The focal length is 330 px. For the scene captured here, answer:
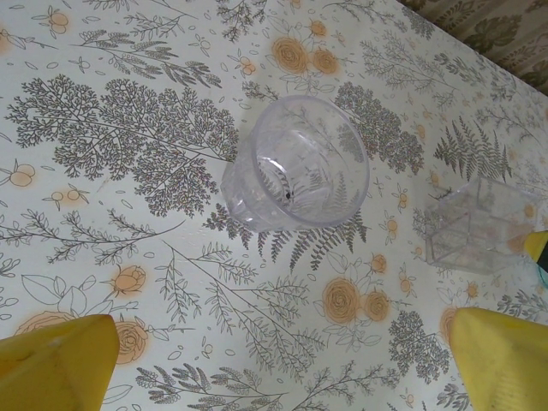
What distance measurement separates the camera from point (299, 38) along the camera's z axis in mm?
338

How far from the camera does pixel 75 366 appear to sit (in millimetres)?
77

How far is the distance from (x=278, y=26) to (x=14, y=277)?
0.993 ft

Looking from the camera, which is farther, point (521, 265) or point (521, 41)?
point (521, 41)

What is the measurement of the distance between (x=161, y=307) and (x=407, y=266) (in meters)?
0.239

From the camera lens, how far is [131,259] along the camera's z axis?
228 millimetres

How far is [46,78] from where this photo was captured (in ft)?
0.745

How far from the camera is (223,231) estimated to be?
261 millimetres

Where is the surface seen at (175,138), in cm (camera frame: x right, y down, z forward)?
(-7.9, -5.3, 25.9)

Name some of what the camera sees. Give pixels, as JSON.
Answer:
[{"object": "clear ribbed cup", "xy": [295, 163]}, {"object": "clear box", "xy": [475, 226]}]

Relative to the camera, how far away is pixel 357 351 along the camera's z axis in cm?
29.2

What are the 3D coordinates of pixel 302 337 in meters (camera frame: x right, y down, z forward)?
(0.021, 0.107, 0.272)

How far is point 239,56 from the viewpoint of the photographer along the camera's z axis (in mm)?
301

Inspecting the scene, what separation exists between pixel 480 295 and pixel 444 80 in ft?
0.901

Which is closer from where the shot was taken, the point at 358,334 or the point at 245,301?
the point at 245,301

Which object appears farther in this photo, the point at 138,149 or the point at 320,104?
the point at 138,149

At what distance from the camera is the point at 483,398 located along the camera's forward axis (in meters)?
0.080

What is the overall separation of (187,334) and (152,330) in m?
0.024
